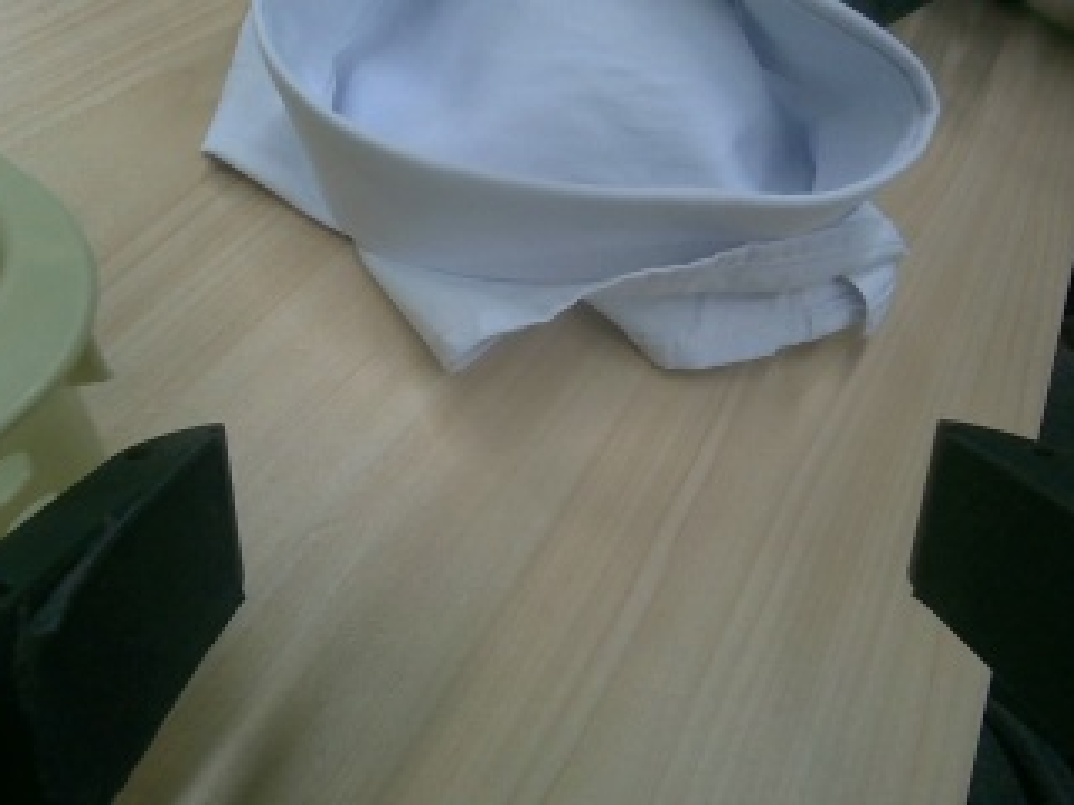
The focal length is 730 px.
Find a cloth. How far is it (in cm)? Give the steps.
Position in the image: (615, 155)
Edge pixels: (266, 186), (881, 186)
Span in the image = 881 - 266 = 615 px
Actual span: about 14.3 cm
Depth = focal length * actual span / span in the image = 730 * 14.3 / 615 = 17.0 cm
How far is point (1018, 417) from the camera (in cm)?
21.7
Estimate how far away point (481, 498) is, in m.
0.162
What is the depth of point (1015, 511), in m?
0.077
